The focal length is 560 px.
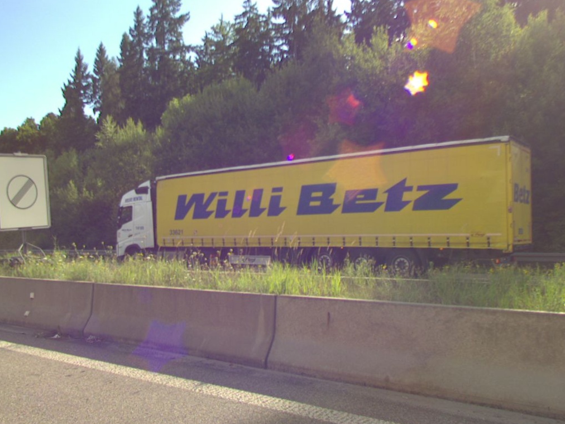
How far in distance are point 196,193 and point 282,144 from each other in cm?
946

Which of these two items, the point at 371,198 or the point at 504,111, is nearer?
the point at 371,198

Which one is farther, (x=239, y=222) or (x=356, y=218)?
(x=239, y=222)

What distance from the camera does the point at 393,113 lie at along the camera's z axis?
27.4 meters

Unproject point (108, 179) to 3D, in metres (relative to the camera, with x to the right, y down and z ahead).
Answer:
(-12.72, -2.40, 39.44)

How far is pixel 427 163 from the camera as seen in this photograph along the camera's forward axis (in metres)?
17.3

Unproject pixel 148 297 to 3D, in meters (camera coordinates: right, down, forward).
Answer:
(-1.94, 1.21, 7.86)

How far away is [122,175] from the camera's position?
3993 centimetres

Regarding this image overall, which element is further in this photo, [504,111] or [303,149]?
[303,149]

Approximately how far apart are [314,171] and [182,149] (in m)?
18.4

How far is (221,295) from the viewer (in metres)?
7.13

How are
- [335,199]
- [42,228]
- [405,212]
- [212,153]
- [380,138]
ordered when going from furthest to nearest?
[212,153]
[380,138]
[335,199]
[405,212]
[42,228]

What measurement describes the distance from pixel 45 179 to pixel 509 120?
1999 centimetres

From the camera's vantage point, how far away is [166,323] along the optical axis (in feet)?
24.9

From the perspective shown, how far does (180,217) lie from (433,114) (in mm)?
12876

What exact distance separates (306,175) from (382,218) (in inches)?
120

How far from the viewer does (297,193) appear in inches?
773

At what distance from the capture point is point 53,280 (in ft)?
31.6

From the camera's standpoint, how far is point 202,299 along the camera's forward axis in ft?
24.0

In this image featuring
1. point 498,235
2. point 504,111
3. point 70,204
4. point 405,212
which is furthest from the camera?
point 70,204

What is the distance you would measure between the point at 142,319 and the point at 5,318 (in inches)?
139

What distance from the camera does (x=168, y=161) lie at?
3509 centimetres

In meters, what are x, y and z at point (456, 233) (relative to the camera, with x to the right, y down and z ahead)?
(4.87, 0.62, 16.82)
